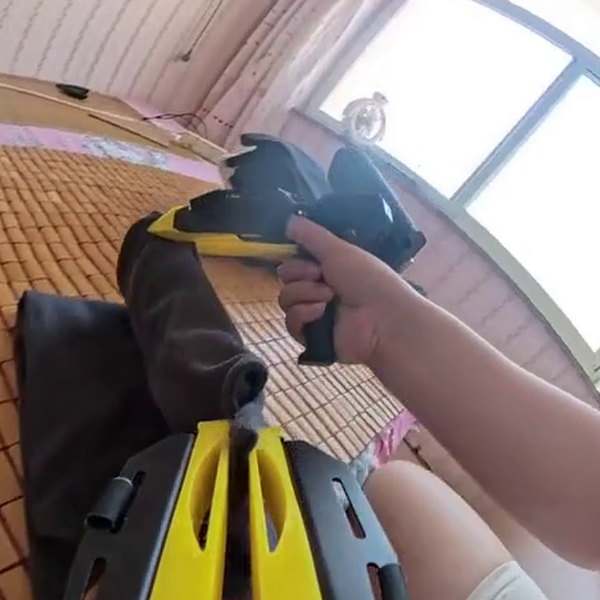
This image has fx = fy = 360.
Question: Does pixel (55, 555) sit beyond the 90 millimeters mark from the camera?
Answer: Yes

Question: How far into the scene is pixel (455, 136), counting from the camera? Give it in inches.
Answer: Pixel (455, 136) is at a depth of 74.5 inches.

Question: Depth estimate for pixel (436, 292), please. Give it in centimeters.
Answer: The distance between the lens and pixel (436, 292) is 178.7 centimeters.

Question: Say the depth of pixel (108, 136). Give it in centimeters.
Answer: From where the picture was taken, pixel (108, 136) is about 103.5 centimeters away.

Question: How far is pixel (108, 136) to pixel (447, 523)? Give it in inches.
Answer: The Euclidean distance from pixel (108, 136) to pixel (447, 523) measures 51.1 inches.

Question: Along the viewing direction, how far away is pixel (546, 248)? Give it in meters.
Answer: Pixel (546, 248) sits 1.702 meters from the camera.

